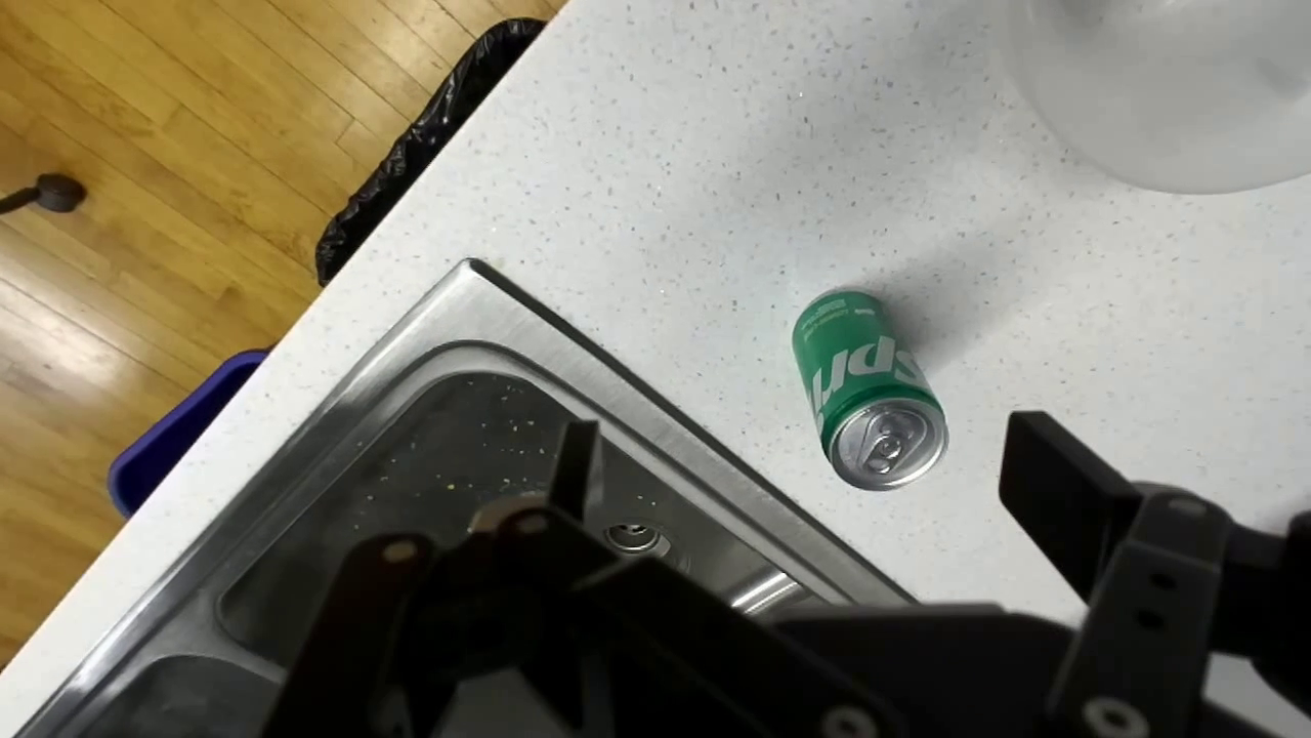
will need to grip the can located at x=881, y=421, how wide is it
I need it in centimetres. ~5.6 centimetres
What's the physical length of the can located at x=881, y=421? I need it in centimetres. ~10.8 centimetres
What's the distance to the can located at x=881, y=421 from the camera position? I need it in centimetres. ~34.7 centimetres
